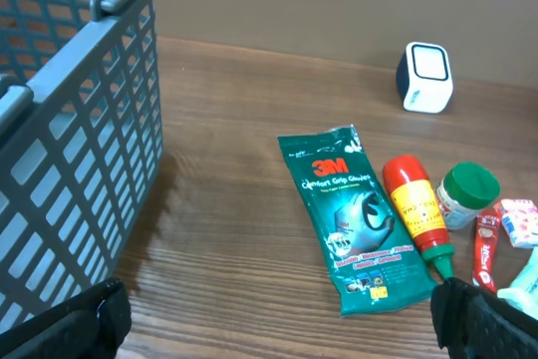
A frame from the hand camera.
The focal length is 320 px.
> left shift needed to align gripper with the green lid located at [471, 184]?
no
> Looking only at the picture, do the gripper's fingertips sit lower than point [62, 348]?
no
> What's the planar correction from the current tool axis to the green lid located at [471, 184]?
24.5 centimetres to the right and 12.0 centimetres down
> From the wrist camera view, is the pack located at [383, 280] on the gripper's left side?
no
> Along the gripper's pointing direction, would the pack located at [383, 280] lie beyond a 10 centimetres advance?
yes
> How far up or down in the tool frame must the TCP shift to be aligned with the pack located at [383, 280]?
20.7 centimetres down
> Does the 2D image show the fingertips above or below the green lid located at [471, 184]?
below
